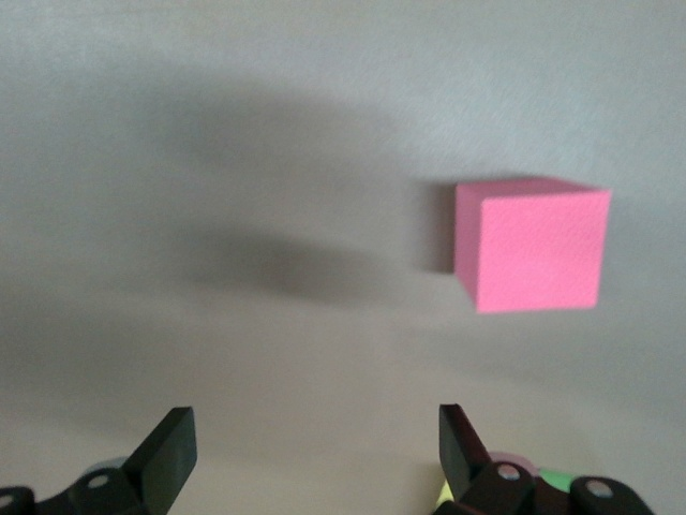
> Is the pink block at column 530, row 235 within a radius of 6.9 in around the gripper fingertips?
yep
